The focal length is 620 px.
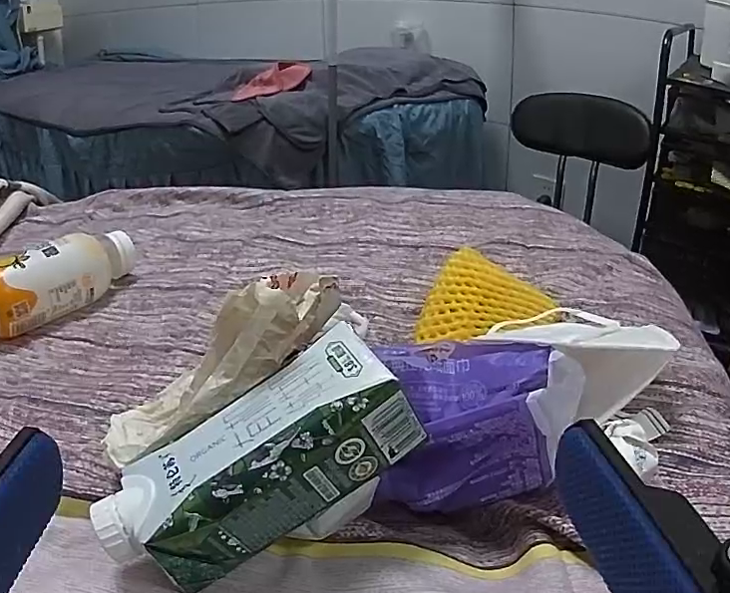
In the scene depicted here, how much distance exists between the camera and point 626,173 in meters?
1.179

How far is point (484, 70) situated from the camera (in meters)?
1.415

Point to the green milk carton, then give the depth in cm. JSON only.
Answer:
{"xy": [281, 465], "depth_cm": 21.4}

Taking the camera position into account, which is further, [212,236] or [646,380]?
[212,236]

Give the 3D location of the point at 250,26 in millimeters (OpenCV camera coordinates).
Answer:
(-360, -872, 1821)

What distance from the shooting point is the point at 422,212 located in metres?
0.559

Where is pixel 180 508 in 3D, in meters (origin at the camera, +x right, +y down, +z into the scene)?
(-0.066, 0.079, 0.208)

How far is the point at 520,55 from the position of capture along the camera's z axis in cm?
134.2

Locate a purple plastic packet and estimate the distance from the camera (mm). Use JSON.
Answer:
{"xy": [471, 436], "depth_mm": 255}

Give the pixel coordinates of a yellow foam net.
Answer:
(476, 296)

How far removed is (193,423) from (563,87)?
130.8cm

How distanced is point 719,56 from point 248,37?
147.1cm

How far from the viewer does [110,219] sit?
63.9 centimetres

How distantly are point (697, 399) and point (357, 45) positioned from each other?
59.20 inches

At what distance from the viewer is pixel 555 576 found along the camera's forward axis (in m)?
0.219

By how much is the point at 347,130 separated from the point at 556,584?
2.827 feet

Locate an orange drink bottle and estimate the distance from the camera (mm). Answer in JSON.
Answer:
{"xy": [47, 286], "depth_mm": 429}

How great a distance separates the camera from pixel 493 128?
1.463m

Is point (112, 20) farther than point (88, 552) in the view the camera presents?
Yes

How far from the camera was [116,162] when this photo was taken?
1212mm

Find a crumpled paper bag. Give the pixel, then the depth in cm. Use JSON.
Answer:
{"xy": [251, 346], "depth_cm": 23.7}
